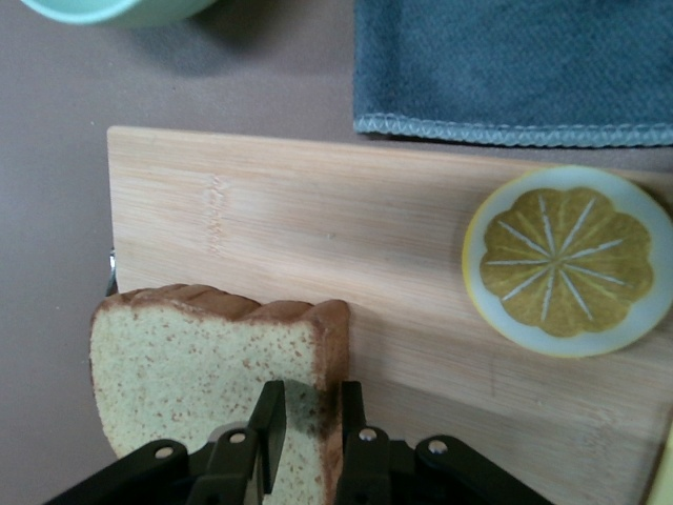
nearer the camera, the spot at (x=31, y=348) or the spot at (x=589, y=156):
spot at (x=589, y=156)
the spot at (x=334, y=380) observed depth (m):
0.157
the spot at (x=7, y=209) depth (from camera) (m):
0.268
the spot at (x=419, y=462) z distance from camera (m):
0.109
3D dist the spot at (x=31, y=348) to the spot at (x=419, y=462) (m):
0.305
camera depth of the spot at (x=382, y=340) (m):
0.157
